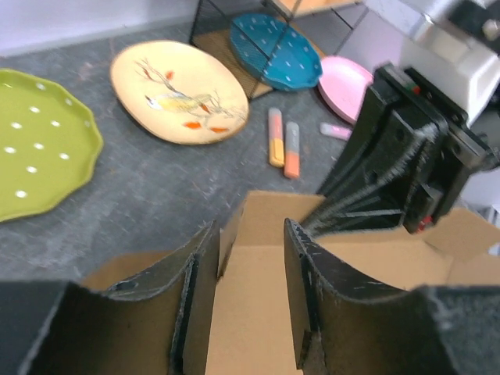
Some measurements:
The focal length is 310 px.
**Question:** will need to grip the bird plate at x=176, y=89, how wide is it
(in m)
**Answer:** 0.200 m.

**Question:** Say the depth of the thin cardboard at x=251, y=333. (in m)
**Answer:** 0.239 m.

**Question:** checking depth order, the bird plate at x=176, y=89 or the pink marker at x=332, y=130 nearer the camera?
**Answer:** The bird plate.

**Question:** Find the distance between the thin cardboard at x=251, y=333 and the blue plate at x=292, y=68. (in m)
**Answer:** 0.503 m.

